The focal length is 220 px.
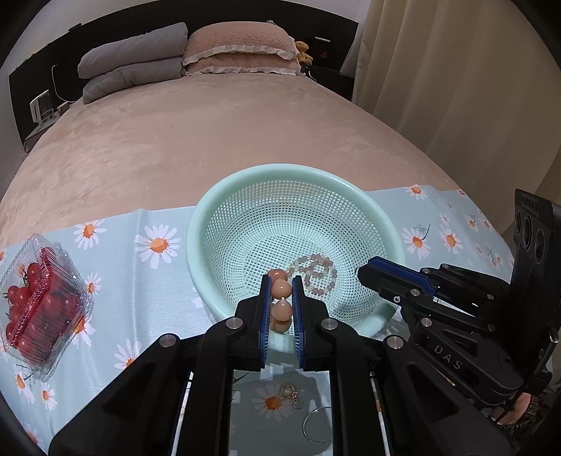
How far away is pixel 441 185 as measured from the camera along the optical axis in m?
0.495

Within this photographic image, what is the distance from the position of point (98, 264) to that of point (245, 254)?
197mm

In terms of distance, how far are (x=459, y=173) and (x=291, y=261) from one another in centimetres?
114.6

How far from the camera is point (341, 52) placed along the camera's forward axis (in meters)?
1.334

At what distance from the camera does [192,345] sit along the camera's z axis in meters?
0.071

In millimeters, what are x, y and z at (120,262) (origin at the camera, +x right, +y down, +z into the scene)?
(-192, 42, 207)

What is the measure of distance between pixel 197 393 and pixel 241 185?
8.33 inches

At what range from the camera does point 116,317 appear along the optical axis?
0.558 ft

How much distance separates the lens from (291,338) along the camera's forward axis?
13.1 cm

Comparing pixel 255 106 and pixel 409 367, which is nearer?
pixel 409 367

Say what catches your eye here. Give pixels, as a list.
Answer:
- orange bead bracelet (282, 288)
- pale pink bead bracelet (317, 271)
- thin silver bangle (317, 426)
- mint mesh basket (245, 186)

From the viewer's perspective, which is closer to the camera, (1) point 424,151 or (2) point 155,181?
(2) point 155,181

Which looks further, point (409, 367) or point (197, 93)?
point (197, 93)

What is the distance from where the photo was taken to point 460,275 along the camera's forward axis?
0.124m

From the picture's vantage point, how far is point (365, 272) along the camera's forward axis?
148mm

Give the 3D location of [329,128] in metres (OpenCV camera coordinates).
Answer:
(0.135, -0.273, 0.536)

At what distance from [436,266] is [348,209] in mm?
192

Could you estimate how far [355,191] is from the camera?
0.246 meters
